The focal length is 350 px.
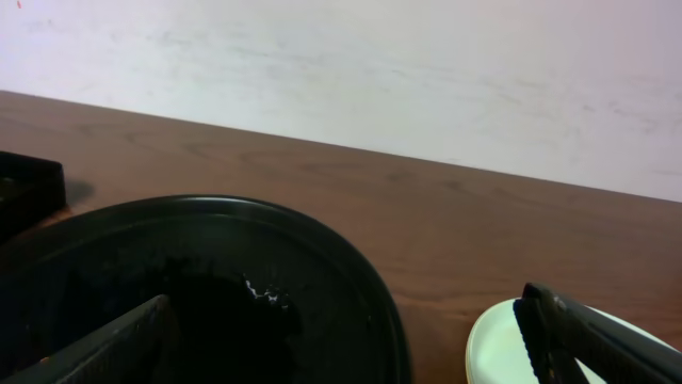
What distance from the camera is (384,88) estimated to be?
56.4 centimetres

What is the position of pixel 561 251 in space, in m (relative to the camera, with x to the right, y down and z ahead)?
(0.270, 0.073, 0.416)

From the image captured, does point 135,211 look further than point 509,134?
No

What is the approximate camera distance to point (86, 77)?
641mm

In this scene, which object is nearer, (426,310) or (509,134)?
(426,310)

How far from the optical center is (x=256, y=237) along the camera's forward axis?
0.37 meters

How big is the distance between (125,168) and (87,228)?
15.7 cm

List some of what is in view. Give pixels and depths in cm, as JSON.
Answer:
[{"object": "faintly scuffed whitish wall", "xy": [341, 74], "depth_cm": 56.4}]

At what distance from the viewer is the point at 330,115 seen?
23.54 inches

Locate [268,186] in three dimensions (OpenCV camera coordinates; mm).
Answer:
(-95, -6, 472)

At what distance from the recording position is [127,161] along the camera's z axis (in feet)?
1.61

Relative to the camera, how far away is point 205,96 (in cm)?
62.0

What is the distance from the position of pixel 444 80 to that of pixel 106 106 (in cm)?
63.0

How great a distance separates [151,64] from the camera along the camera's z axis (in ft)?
2.00

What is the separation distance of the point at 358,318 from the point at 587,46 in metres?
0.51

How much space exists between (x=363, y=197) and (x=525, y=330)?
38.3 centimetres

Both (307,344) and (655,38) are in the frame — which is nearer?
(307,344)

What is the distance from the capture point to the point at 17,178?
1.321 ft
